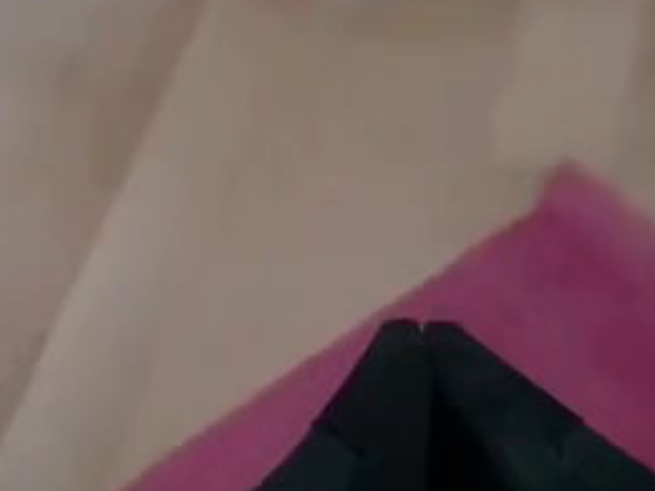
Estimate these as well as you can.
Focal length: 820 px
Question: Roughly how much farther back than the spot at pixel x=369, y=290 is the spot at pixel x=275, y=117?
A: 61 mm
B: 42 mm
C: 28 mm
D: 90 mm
Answer: B

Question: Give the depth of the spot at pixel x=406, y=192 relative to the camera.
A: 174 mm
B: 446 mm
C: 713 mm
D: 279 mm
Answer: D

Question: What's the camera-distance offset of the spot at pixel x=273, y=318 beyond the spot at pixel x=517, y=378?
A: 519 mm
B: 182 mm
C: 307 mm
Answer: B

Question: The spot at pixel x=517, y=378 from the spot at pixel x=54, y=285, distance?
A: 239 mm
B: 402 mm
Answer: A

Question: Depth to the spot at pixel x=54, y=285, please.
A: 295 mm
B: 96 mm
C: 168 mm
Answer: A

Question: what is distance between the spot at pixel x=275, y=117 and the spot at pixel x=296, y=61
A: 27 mm
B: 38 mm
Answer: A

